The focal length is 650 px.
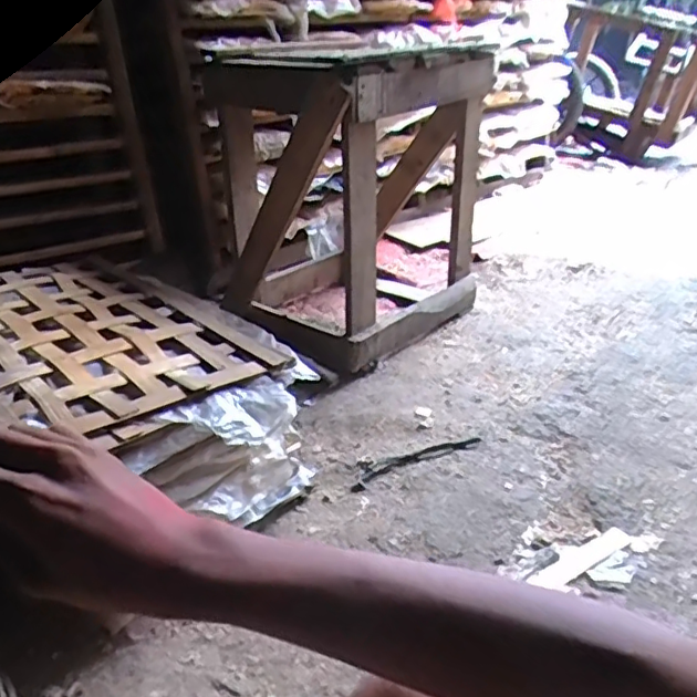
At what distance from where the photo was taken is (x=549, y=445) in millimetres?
1079

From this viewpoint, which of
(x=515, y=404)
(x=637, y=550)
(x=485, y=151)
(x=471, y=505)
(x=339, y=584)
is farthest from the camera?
(x=485, y=151)

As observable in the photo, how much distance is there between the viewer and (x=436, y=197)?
2.167 m

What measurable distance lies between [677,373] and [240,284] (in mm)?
921

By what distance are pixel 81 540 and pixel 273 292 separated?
4.355 feet

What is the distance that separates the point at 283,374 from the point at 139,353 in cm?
18.8

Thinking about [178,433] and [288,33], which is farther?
[288,33]

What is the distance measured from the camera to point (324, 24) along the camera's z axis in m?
1.718

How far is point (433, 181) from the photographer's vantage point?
2143 millimetres

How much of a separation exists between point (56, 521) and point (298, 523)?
662mm

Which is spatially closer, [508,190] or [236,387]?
[236,387]

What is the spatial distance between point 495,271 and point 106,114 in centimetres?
110.5

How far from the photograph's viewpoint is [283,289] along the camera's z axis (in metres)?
1.659

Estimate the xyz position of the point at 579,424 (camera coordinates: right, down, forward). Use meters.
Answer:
(0.398, 0.131, 1.116)

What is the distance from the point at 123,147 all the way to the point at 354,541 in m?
1.125

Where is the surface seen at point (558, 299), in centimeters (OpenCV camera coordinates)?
(54.1, -12.7, 166.9)

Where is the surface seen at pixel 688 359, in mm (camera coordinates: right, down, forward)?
(698, 22, 1327)

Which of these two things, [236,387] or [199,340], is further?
[199,340]

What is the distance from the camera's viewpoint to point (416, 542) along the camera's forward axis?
0.889 metres

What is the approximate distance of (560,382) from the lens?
128.4cm

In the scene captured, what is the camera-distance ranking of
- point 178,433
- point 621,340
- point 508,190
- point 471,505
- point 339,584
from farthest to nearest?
1. point 508,190
2. point 621,340
3. point 471,505
4. point 178,433
5. point 339,584

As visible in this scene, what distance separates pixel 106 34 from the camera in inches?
55.73

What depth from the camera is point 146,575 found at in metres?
0.335
